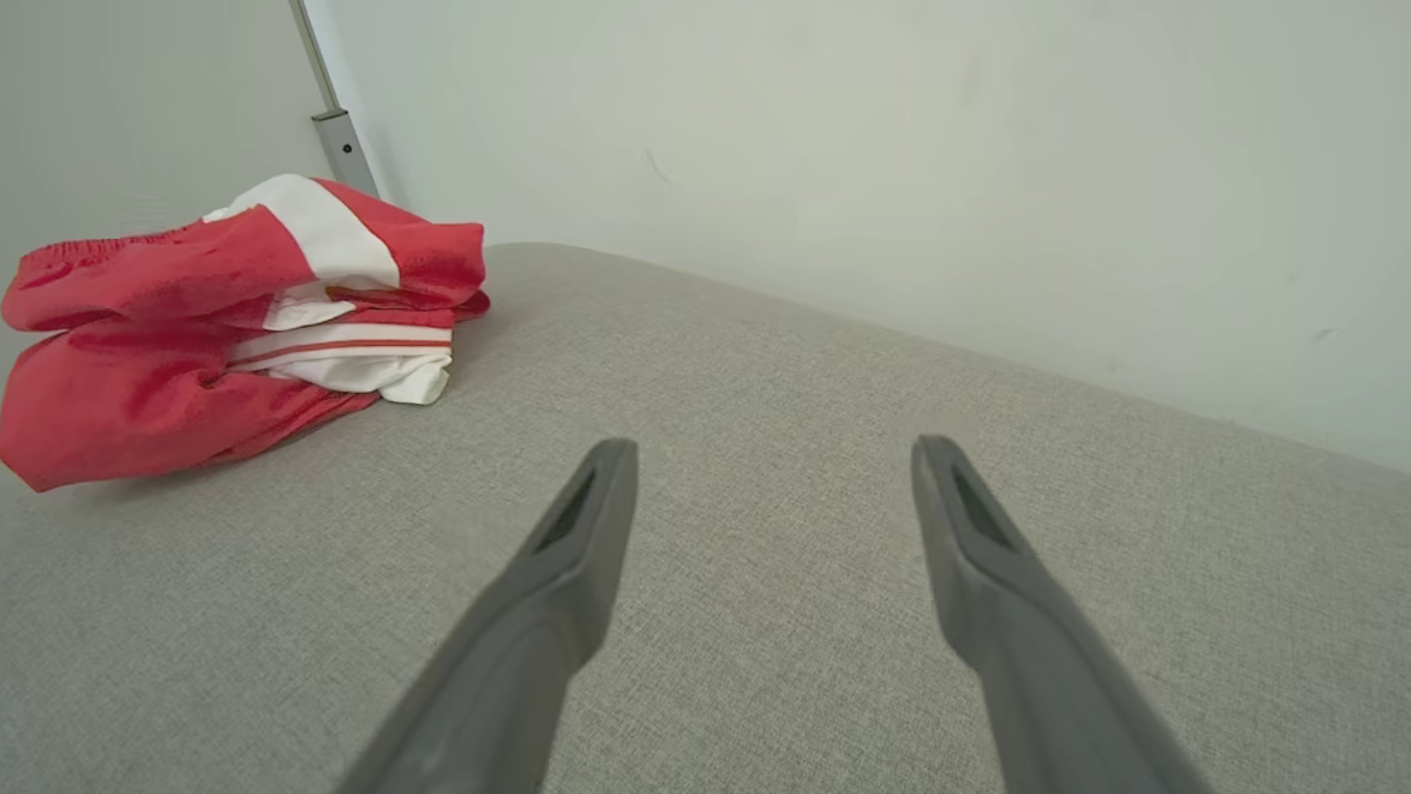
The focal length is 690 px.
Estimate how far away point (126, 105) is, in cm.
67.4
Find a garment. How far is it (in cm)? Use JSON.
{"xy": [242, 324], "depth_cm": 32.4}
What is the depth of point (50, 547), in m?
0.304
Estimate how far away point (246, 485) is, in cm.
31.9
